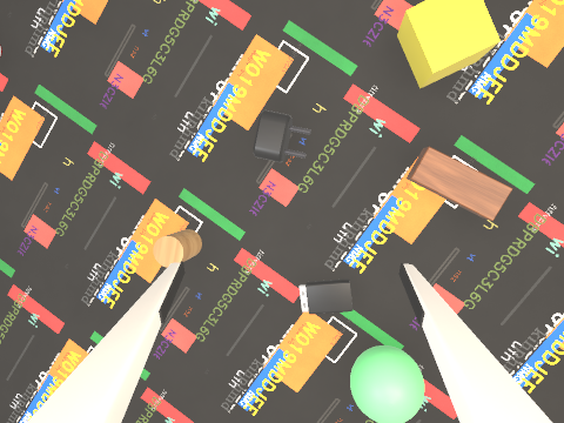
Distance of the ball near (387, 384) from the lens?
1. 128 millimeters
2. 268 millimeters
2
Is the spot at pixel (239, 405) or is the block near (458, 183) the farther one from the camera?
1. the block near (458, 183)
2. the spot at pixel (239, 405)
2
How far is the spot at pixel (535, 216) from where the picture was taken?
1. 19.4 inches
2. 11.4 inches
2
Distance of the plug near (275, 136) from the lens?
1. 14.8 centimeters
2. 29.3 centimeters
2
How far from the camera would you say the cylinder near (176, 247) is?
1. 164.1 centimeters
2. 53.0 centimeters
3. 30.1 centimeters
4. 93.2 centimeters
3
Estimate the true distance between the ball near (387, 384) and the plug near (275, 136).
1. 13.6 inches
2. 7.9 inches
2
